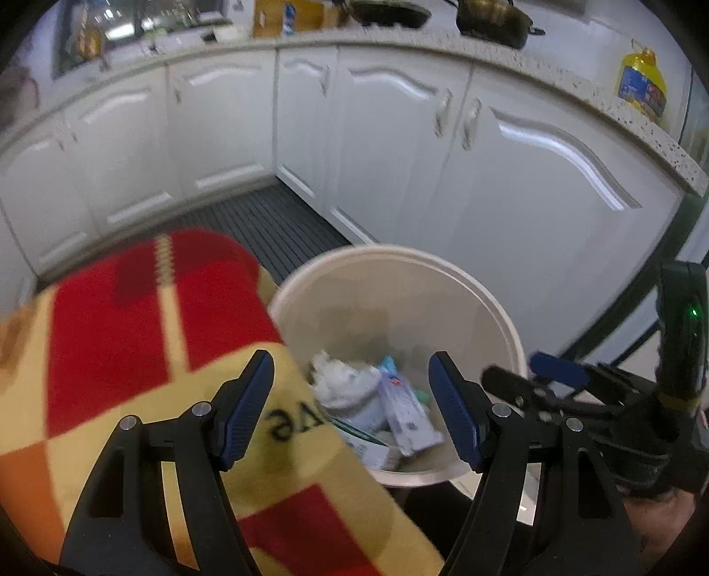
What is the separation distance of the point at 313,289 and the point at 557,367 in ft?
0.839

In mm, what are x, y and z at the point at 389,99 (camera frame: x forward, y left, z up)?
(548, -95, 470)

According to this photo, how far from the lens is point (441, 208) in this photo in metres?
0.588

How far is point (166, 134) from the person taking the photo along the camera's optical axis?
2.549ft

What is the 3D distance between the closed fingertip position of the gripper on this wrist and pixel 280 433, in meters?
0.052

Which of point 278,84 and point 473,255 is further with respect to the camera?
point 278,84

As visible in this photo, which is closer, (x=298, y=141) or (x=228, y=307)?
(x=228, y=307)

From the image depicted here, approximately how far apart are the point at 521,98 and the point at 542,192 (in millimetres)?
175

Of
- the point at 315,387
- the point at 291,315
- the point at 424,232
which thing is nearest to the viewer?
the point at 291,315

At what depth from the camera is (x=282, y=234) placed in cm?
103.1

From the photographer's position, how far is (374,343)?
17.98 inches

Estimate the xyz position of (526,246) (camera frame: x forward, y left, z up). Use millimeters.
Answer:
(446, -341, 85)

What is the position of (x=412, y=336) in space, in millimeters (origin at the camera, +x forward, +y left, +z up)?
(422, -98, -75)

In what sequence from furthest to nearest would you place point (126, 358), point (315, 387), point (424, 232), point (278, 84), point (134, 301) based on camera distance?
1. point (278, 84)
2. point (424, 232)
3. point (315, 387)
4. point (134, 301)
5. point (126, 358)

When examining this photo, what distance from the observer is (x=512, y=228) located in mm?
458

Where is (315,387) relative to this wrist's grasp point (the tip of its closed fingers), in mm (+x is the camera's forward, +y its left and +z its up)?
(241, 51, -104)

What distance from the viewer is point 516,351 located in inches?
9.87

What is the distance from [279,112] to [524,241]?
43.14 inches

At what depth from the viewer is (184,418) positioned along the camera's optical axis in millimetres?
67

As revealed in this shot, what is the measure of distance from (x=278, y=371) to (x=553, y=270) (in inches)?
19.98

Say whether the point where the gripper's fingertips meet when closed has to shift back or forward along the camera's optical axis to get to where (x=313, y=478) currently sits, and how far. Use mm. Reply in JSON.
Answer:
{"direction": "back", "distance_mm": 24}

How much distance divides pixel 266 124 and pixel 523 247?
114.5 cm

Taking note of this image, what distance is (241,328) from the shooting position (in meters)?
0.158

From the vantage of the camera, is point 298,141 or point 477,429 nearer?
point 477,429

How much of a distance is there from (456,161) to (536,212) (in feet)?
0.656

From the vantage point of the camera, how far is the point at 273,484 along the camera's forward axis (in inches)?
3.98

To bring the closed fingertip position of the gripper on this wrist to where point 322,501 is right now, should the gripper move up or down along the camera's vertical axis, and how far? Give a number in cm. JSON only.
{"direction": "down", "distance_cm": 6.4}
